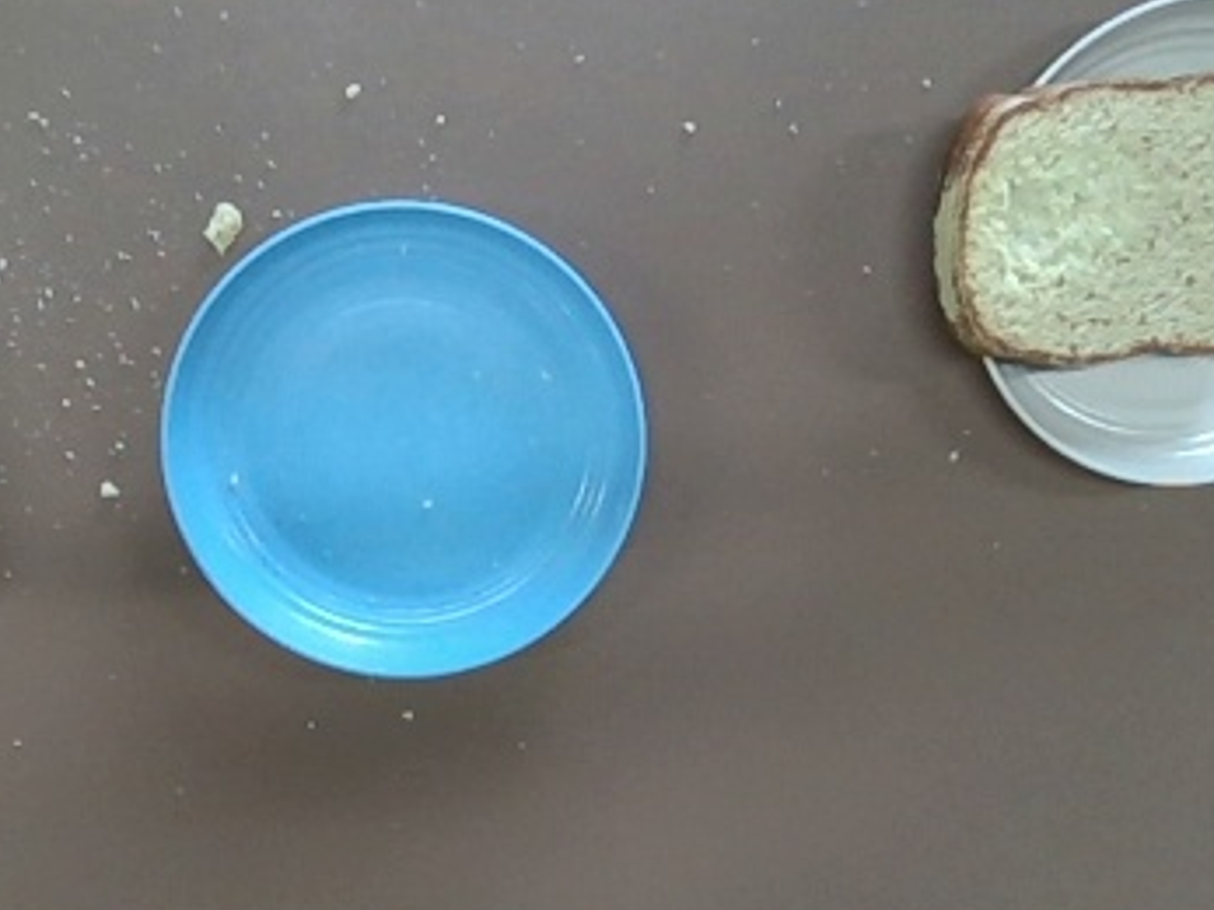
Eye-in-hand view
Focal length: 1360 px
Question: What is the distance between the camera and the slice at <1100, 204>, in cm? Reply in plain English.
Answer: The range from the camera to the slice at <1100, 204> is 52.4 centimeters.

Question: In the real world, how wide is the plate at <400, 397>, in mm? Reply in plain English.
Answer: Edge to edge, the plate at <400, 397> spans 198 millimeters.

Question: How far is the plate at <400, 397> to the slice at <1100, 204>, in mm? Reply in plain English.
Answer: In the real scene, the plate at <400, 397> and the slice at <1100, 204> are separated by 286 millimeters, point to point.

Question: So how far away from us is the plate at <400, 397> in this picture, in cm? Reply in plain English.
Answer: The depth of the plate at <400, 397> is 57.0 centimeters.

